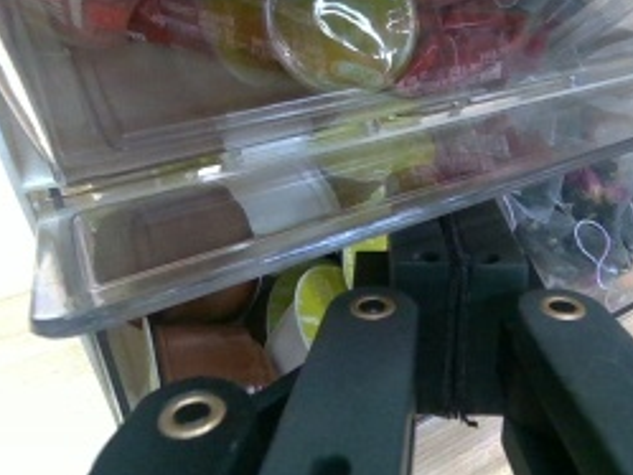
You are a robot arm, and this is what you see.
The image puts point column 209, row 407 at a depth of 6.4 centimetres.
The distance from the camera to point column 372, row 303 is 8.1 centimetres.
Point column 624, row 308 lies at roughly 19.5 centimetres from the camera.
The distance from the camera to point column 1, row 232 is 27.4 centimetres.
